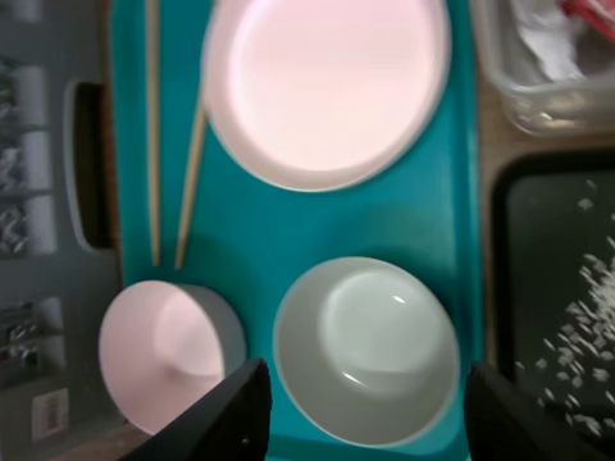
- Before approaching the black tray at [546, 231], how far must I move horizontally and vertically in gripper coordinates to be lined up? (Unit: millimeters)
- You'd move 115 mm right and 40 mm down.
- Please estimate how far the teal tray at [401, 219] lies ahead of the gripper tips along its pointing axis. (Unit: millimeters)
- 201 mm from the fingertips.
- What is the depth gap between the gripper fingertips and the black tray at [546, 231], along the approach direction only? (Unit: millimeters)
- I'd say 170 mm.
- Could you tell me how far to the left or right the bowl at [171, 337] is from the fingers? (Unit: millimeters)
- Just about 168 mm left.
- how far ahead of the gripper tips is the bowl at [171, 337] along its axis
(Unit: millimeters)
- The bowl at [171, 337]: 212 mm.
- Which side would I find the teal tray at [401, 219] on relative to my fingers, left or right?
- Right, no doubt.
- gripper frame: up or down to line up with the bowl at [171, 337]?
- In the end effector's frame, the vertical direction toward the bowl at [171, 337] is down.
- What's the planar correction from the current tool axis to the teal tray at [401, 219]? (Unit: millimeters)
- Move the gripper 25 mm right and 46 mm down.
